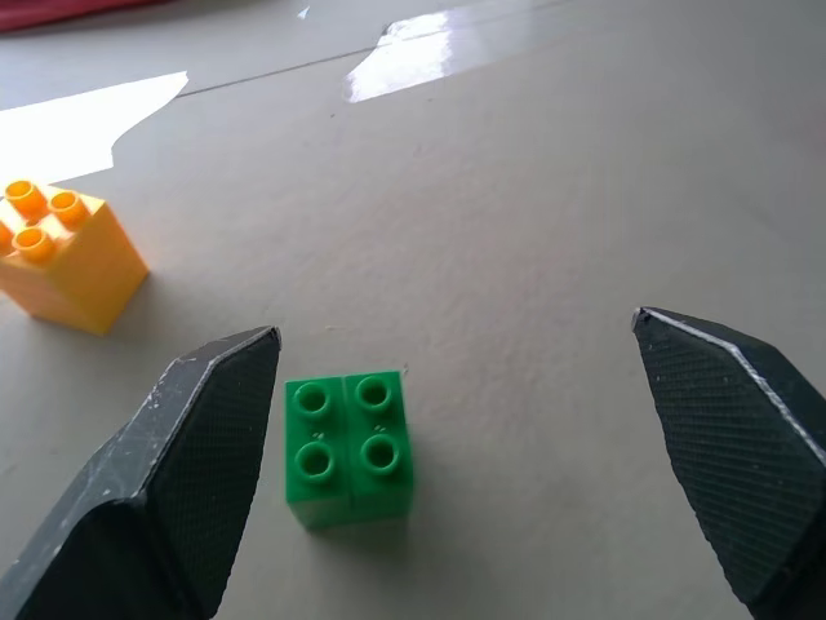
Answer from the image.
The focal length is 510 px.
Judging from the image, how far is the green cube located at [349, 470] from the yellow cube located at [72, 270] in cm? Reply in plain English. The green cube located at [349, 470] and the yellow cube located at [72, 270] are 11.5 centimetres apart.
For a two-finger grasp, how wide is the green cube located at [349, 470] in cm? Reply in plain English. The real width of the green cube located at [349, 470] is roughly 3.0 centimetres.
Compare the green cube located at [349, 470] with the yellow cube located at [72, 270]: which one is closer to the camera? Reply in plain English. Of the yellow cube located at [72, 270] and the green cube located at [349, 470], the one nearer the lens is the green cube.
